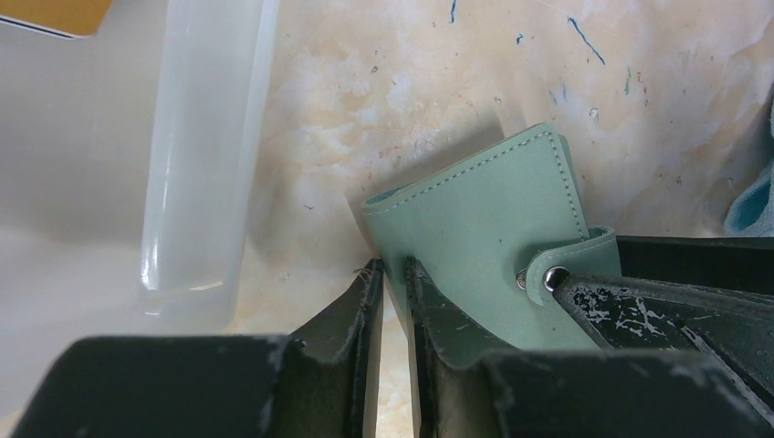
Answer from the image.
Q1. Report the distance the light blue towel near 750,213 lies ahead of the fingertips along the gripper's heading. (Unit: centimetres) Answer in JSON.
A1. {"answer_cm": 3.6}

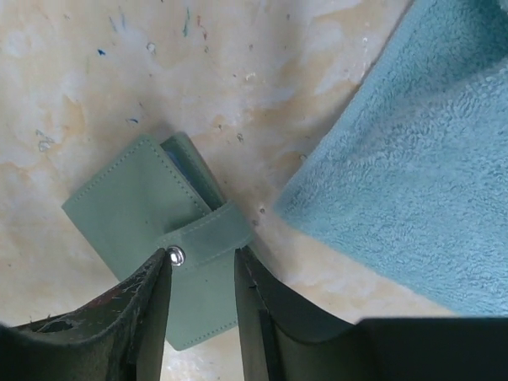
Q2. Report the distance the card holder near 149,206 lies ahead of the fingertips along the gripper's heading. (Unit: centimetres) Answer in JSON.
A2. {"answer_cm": 3.2}

